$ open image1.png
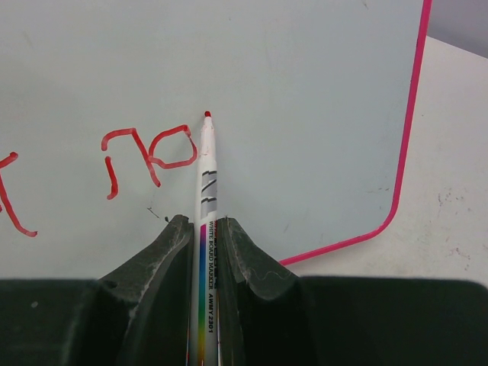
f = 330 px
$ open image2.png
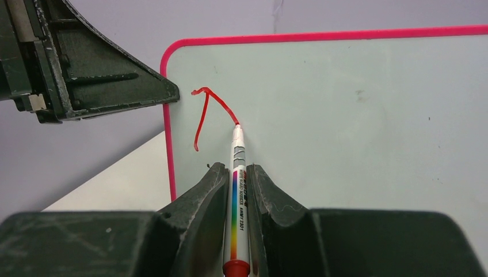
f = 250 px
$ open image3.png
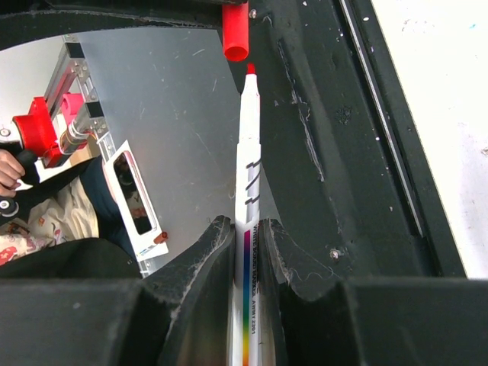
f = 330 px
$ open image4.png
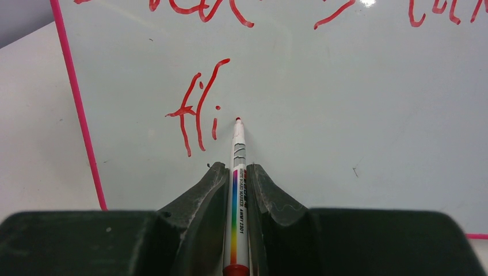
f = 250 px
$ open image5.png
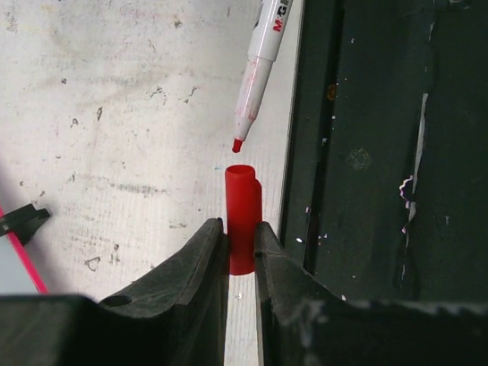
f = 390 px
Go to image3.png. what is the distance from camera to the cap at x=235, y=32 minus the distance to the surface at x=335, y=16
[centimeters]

-12.2 cm

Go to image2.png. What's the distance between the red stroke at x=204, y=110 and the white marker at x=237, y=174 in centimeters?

9.1 cm

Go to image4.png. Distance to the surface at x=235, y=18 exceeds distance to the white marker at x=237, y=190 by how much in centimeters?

5.1 cm

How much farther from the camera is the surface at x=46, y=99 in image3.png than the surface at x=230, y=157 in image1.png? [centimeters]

64.4 cm

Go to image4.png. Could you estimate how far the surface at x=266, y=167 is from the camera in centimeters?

21.9 cm

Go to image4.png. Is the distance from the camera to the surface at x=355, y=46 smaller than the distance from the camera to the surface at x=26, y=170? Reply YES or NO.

YES

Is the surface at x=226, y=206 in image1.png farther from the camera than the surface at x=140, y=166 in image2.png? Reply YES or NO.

NO

